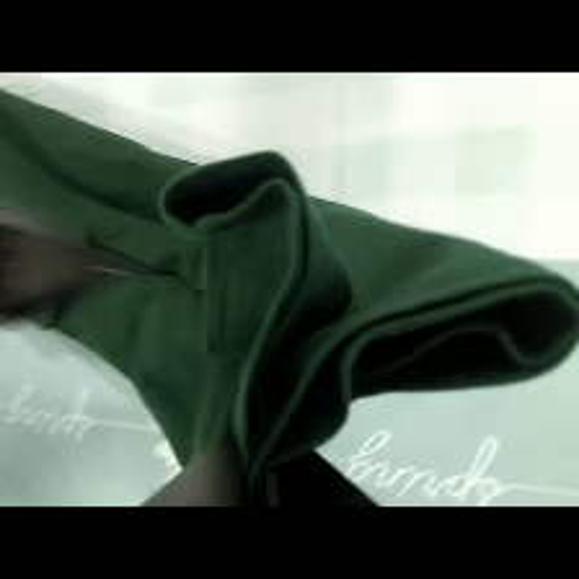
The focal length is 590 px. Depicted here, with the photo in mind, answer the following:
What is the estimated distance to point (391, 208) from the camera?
38.5cm

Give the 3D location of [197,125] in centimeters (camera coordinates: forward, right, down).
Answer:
(45.0, -4.1, -14.9)

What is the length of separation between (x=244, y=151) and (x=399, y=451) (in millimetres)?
236

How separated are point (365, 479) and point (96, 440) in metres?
0.23

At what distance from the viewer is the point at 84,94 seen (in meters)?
0.50

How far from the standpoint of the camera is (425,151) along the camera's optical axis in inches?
14.78

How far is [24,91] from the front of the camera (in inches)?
20.89

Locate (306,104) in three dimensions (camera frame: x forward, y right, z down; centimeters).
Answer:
(41.1, 3.8, -15.1)

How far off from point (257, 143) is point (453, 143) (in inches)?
5.35

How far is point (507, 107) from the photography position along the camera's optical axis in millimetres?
353

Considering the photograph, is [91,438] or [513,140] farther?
[91,438]

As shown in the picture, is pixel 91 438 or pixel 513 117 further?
pixel 91 438

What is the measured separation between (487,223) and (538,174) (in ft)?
0.13

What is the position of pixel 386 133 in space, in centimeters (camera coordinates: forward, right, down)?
(38.6, 8.8, -12.3)

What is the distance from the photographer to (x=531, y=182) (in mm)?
348

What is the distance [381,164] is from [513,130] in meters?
0.08

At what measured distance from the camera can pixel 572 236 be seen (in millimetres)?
339

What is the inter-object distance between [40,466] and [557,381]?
16.14 inches

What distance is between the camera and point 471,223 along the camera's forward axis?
0.36 meters

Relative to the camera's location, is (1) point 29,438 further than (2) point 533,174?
Yes

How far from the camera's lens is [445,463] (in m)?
0.37
